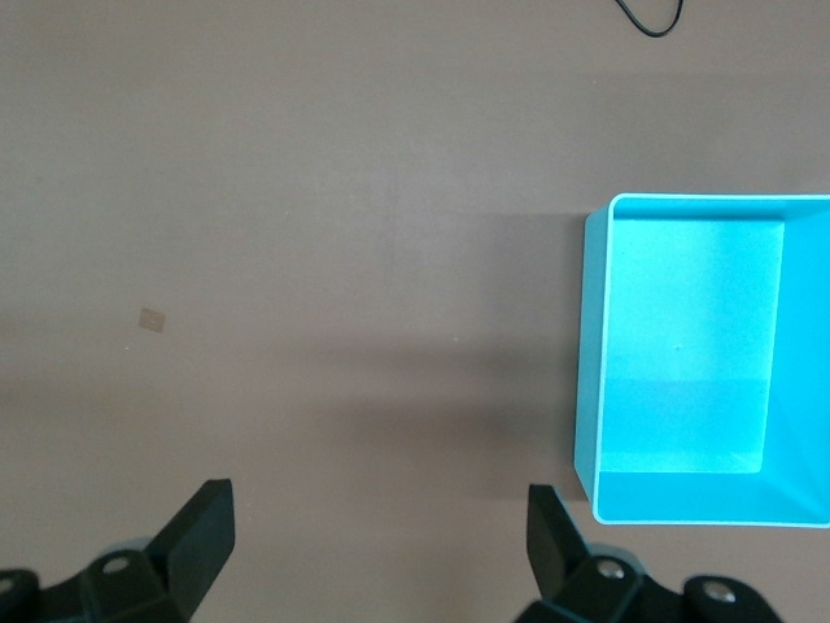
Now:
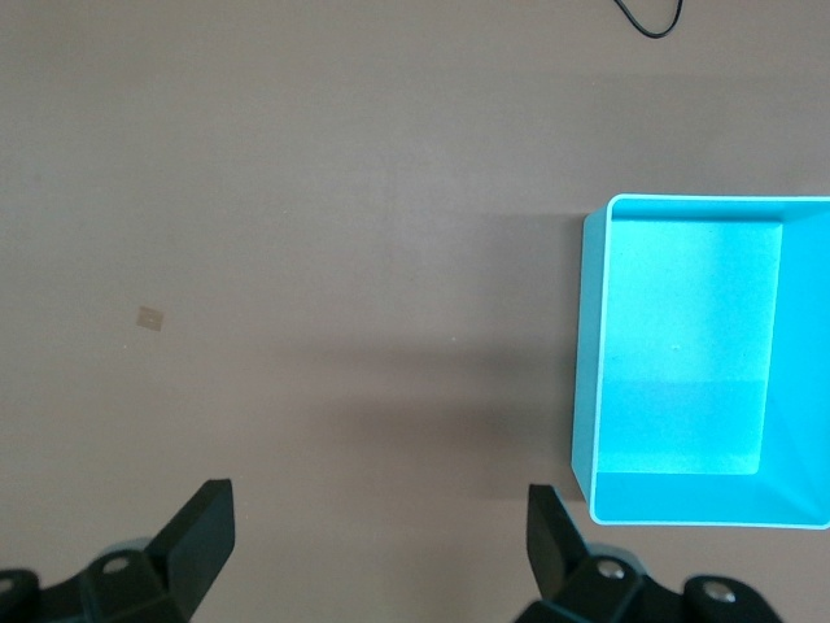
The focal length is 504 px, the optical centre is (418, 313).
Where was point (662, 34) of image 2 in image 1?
[662, 33]
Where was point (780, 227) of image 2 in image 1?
[781, 226]
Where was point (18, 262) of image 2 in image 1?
[20, 265]
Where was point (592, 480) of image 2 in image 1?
[594, 480]
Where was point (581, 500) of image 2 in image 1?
[584, 500]
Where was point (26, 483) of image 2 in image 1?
[29, 485]
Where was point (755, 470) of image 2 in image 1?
[758, 469]
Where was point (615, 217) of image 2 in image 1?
[617, 216]
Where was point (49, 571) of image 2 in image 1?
[49, 571]
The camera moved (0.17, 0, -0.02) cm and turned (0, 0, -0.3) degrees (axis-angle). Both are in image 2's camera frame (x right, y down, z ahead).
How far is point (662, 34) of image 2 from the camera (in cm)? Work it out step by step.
Same point in image 1: (662, 33)
Lens distortion: small
Corrected for the turn = (662, 33) rotated by (0, 0, 0.3) degrees = (663, 34)
Disparity in x = 663 − 662 = 1 px, too small to triangulate
Depth by eye ≈ 53.5 cm
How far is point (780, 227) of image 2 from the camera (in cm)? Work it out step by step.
Same point in image 1: (781, 226)
Lens distortion: small
Corrected for the turn = (781, 226) rotated by (0, 0, 0.3) degrees = (781, 228)
Disparity in x = 781 − 780 = 1 px, too small to triangulate
Depth by eye ≈ 55.3 cm
